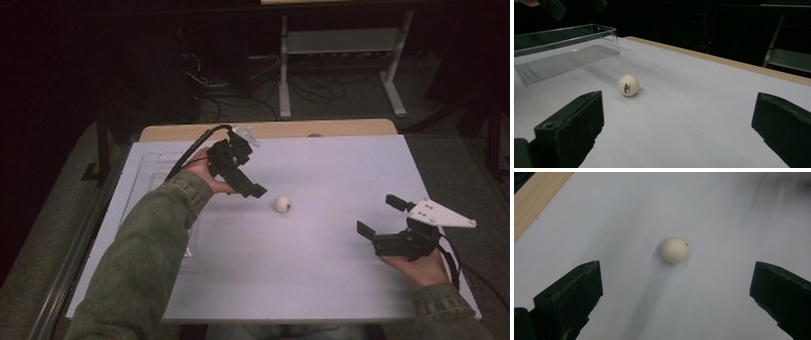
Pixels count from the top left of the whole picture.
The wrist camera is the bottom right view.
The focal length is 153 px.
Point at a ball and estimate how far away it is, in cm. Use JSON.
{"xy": [674, 250], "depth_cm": 21.8}
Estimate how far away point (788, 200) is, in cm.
29.3
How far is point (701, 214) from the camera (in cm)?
28.2
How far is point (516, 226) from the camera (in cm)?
28.3
